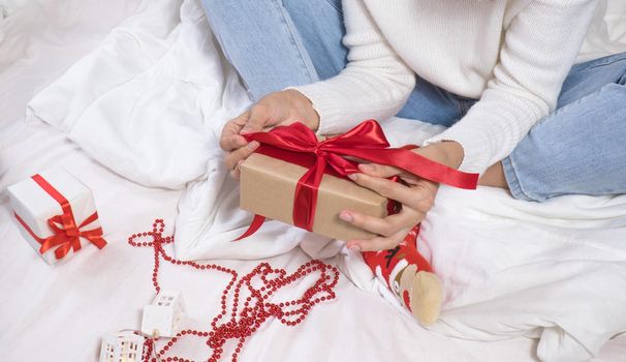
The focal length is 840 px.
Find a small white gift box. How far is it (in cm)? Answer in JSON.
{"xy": [56, 214], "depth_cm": 99.5}
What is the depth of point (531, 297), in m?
0.931
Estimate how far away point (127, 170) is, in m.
1.149
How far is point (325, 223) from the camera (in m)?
0.902
